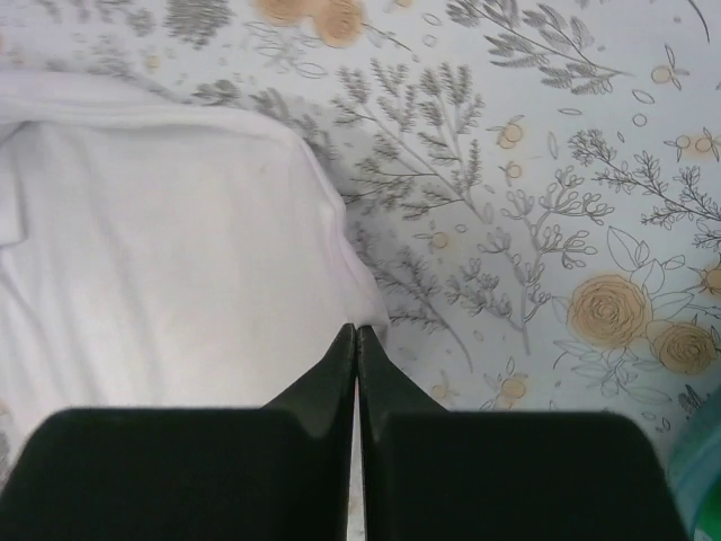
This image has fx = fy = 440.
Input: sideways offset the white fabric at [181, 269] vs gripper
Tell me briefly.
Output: Best guess: 12.1 cm to the left.
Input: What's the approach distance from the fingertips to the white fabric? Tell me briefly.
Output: Approximately 11.5 cm.
